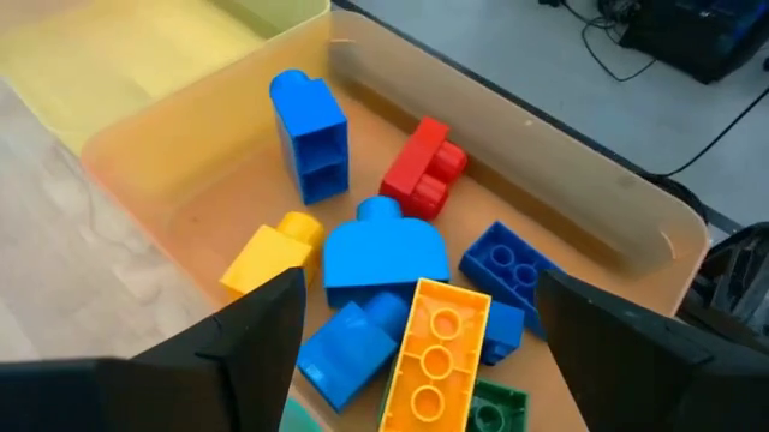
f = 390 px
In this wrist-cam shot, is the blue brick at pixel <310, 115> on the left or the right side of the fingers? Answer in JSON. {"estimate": "left"}
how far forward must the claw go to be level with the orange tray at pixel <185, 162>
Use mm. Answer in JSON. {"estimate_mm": 139}
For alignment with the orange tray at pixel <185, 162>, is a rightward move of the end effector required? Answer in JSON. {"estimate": false}
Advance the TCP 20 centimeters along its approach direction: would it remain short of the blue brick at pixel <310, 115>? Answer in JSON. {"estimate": false}
